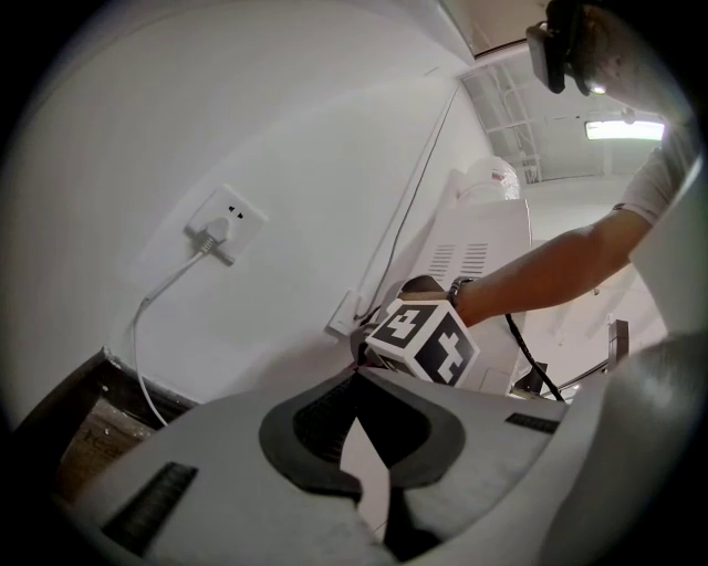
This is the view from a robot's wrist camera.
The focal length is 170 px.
(1) Say the depth of the wall socket seen at [229, 224]. [metres]
Solution: 0.194 meters
(2) Tell me the distance from the camera to the spot at [403, 347]. [metres]
Solution: 0.113 meters
(3) Which one is closer to the lens, the spot at [480, 386] or the spot at [311, 180], in this image?
Solution: The spot at [480, 386]
